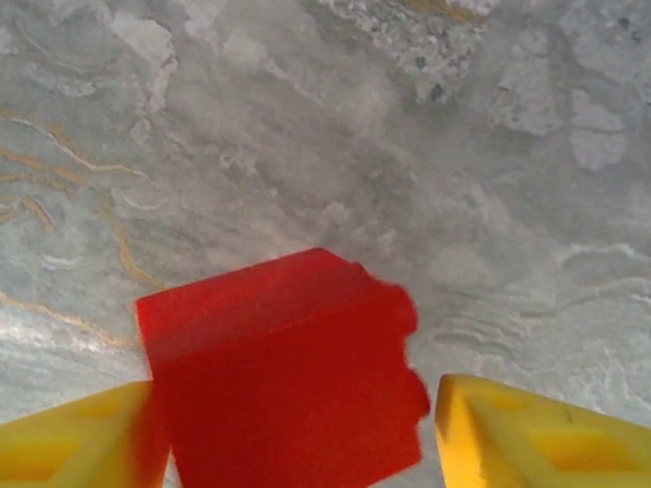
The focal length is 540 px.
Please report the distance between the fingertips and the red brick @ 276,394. I'd put it at 1.4 cm.
